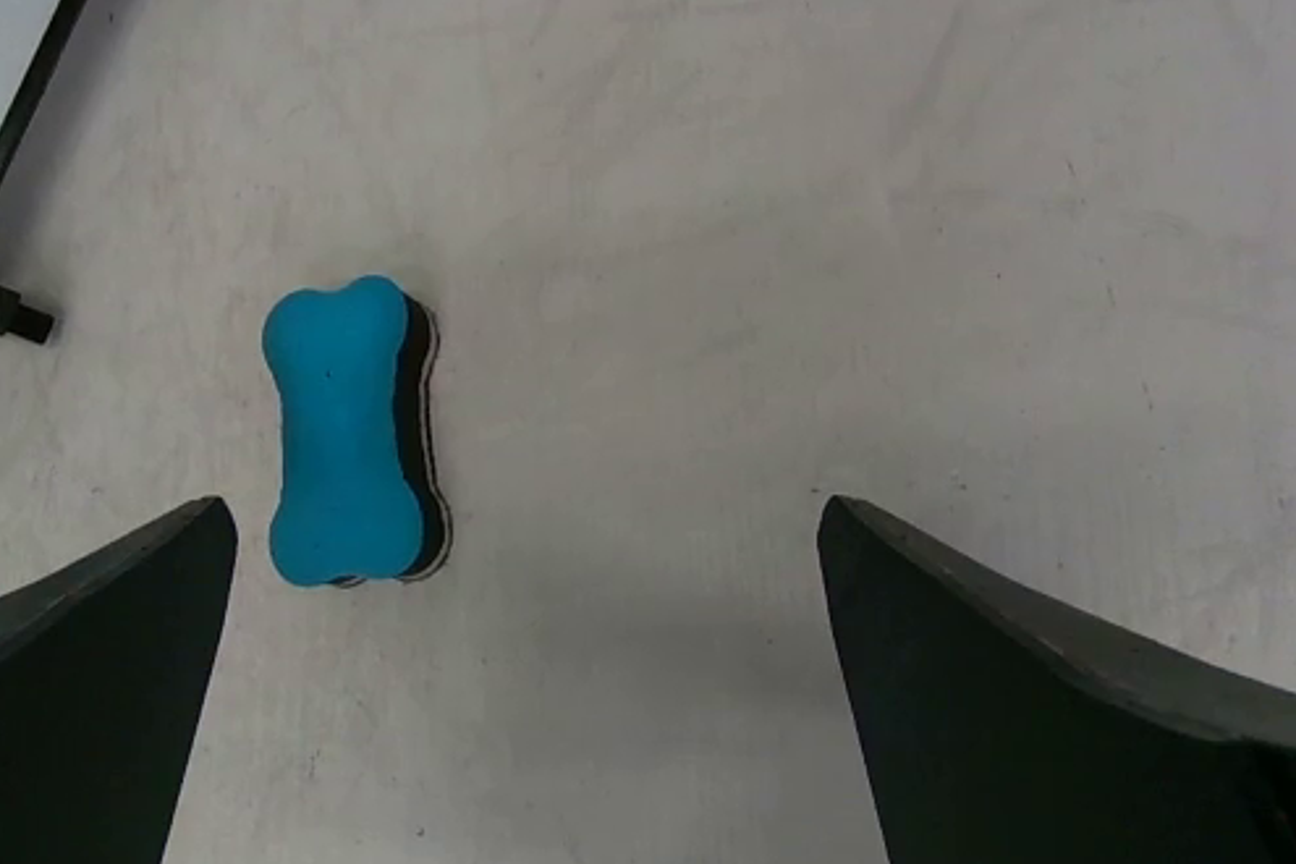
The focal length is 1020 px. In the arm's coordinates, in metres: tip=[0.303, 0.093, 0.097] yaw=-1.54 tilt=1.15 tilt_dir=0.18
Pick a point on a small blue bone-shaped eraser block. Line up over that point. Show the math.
Small blue bone-shaped eraser block: at (362, 514)
Going straight down, the gripper lands at: (656, 575)
Gap right in the picture ≈ -0.064 m
Gap up in the picture ≈ 0.015 m
Picture right, in the arm's axes = (cos(yaw), sin(yaw)) = (cos(-1.54), sin(-1.54)) = (0.031, -1.000)
Picture up, in the arm's axes = (-sin(yaw), cos(yaw)) = (1.000, 0.031)
Move = gap right × picture right + gap up × picture up = -0.064 × (0.031, -1.000) + 0.015 × (1.000, 0.031) = (0.013, 0.064) m
New position = tip + move = (0.303, 0.093) + (0.013, 0.064) = (0.316, 0.157) m
Length of the move = √(0.013² + 0.064²) = 0.065 m
Lined up to begin with (within 0.02 m)? 0.065 ≥ 0.02, so no
